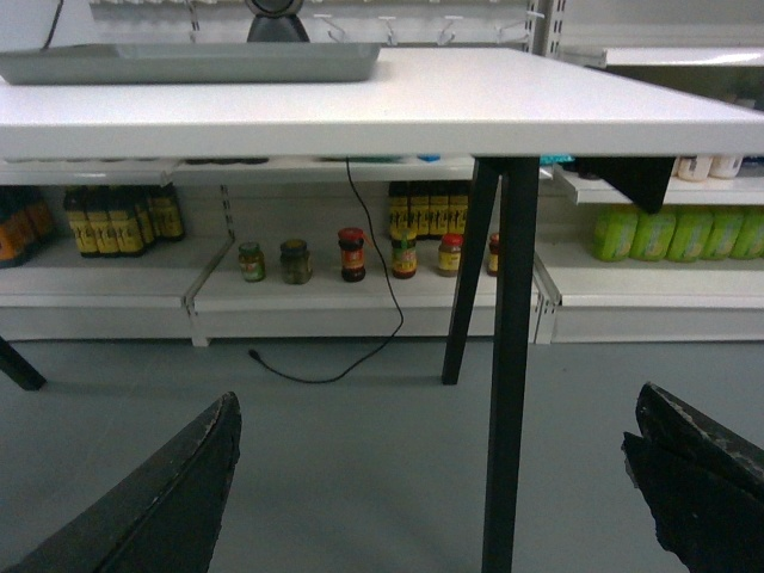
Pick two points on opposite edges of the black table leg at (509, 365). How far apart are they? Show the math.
Physical size: about 4.1 cm
Opposite edges: (493, 364), (525, 366)
Size in pixels = sqrt((525 - 493)^2 + (366 - 364)^2) = 32 px
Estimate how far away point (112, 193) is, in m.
1.38
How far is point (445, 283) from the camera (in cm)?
129.1
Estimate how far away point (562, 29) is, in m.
1.29
